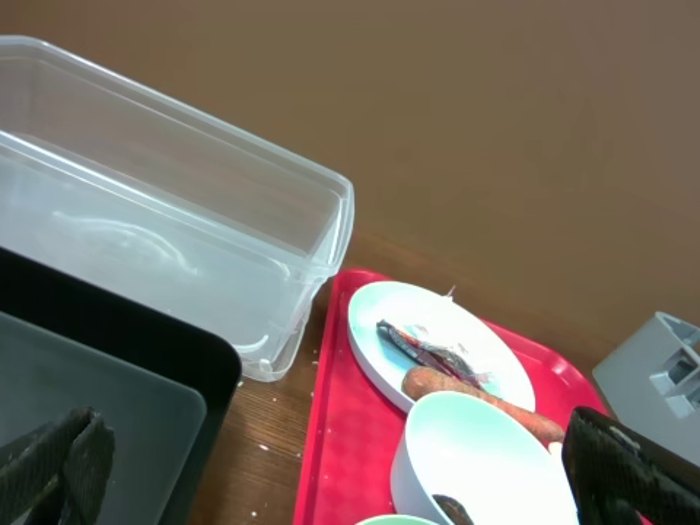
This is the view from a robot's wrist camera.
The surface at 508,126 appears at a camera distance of 21.8 in.
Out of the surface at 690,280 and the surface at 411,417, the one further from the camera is the surface at 690,280.
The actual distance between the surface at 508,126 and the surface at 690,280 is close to 12.8 in.
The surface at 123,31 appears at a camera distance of 21.1 in.
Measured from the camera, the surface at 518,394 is 17.4 in away.
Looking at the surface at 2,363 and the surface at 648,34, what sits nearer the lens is the surface at 2,363.
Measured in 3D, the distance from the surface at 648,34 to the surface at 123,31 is 22.7 in.
